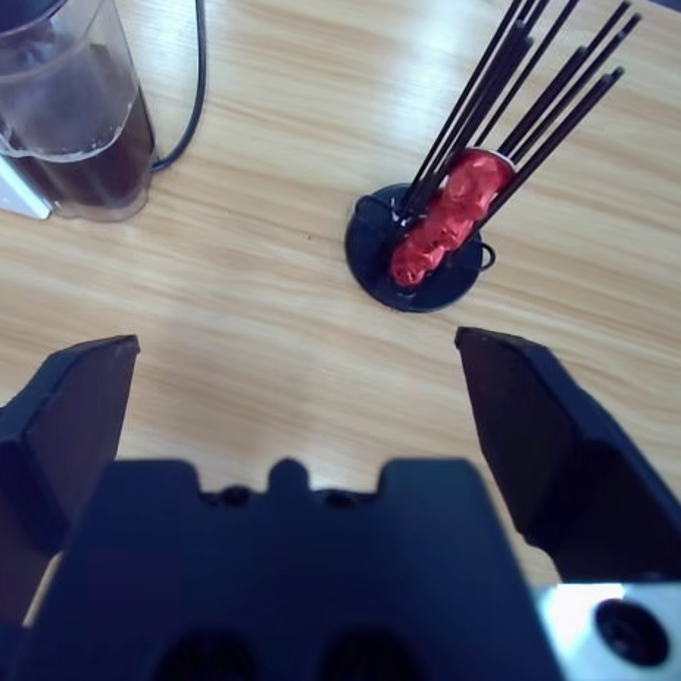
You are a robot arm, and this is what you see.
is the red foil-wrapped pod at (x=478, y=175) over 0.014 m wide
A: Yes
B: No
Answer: A
